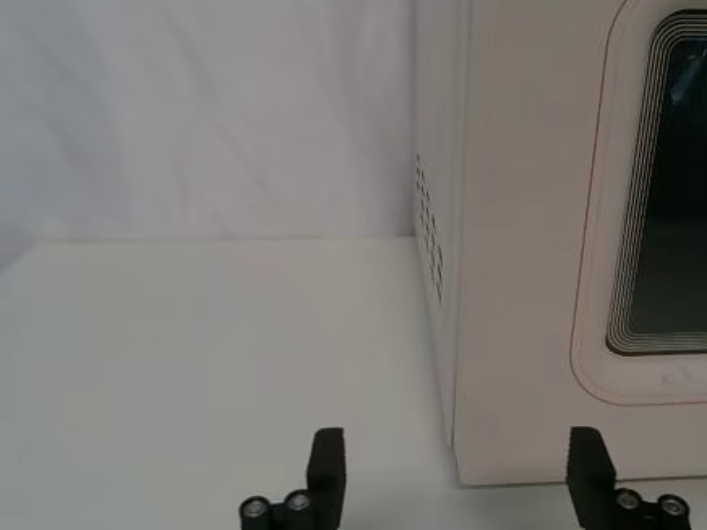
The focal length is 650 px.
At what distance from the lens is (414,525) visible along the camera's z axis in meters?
0.268

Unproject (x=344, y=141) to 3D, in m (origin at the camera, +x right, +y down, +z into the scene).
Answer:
(-0.006, -0.097, 0.504)

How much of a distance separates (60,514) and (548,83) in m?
0.259

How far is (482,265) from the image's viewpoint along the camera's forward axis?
216mm

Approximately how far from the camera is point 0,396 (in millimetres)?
357

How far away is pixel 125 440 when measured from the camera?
1.060 feet

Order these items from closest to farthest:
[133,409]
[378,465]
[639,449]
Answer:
[639,449], [378,465], [133,409]

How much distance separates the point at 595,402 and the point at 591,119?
0.111 meters

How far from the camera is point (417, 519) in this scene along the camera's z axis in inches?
10.69

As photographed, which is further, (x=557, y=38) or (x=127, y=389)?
(x=127, y=389)

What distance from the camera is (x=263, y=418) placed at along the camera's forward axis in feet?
1.093

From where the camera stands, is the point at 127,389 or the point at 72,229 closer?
the point at 127,389

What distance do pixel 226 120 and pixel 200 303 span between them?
0.488ft

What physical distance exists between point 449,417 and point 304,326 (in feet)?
0.524

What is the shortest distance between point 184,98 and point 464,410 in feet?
1.137

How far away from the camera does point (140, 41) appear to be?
47.0cm

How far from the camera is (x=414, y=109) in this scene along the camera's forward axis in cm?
49.1

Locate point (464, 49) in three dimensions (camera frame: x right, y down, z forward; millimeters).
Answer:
(34, -66, 192)

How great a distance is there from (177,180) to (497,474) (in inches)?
14.05

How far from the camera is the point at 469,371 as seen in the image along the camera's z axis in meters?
0.237

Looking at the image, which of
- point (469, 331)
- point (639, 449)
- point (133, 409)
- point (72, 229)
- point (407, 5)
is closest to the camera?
point (469, 331)

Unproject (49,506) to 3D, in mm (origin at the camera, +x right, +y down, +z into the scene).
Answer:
(-127, 101, 289)

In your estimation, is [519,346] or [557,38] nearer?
[557,38]
